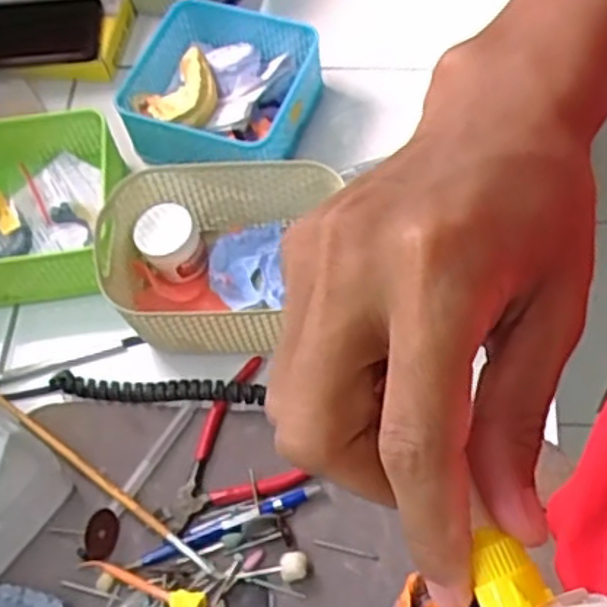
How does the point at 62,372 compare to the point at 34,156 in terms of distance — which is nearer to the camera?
the point at 62,372

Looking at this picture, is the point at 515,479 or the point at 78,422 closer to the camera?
the point at 515,479

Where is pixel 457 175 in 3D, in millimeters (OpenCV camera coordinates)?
(38, -32, 206)

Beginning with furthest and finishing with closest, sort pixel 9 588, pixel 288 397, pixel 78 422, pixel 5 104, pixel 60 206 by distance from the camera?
pixel 5 104
pixel 60 206
pixel 78 422
pixel 9 588
pixel 288 397

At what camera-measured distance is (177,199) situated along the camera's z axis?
625 millimetres

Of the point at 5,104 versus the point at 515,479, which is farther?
the point at 5,104

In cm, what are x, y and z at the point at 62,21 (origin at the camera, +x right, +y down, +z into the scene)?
(-21.8, -25.6, 77.1)

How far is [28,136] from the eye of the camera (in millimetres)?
652

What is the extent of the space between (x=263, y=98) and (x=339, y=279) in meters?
0.486

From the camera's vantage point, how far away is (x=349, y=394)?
0.195 m

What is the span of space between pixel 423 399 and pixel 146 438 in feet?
1.393

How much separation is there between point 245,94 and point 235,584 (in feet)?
1.187

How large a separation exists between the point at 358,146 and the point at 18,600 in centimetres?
40.7

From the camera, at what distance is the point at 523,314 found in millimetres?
211

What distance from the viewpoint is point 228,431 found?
58.1 cm

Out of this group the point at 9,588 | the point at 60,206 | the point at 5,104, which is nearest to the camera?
the point at 9,588

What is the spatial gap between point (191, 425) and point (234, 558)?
97 millimetres

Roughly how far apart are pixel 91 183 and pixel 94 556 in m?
0.285

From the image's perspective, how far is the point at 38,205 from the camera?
0.653 meters

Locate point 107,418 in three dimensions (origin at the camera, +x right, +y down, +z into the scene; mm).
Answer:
(-135, 79, 588)

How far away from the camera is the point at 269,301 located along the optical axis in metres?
0.611

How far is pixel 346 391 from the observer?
19.5cm

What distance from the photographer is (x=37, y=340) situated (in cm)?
67.2
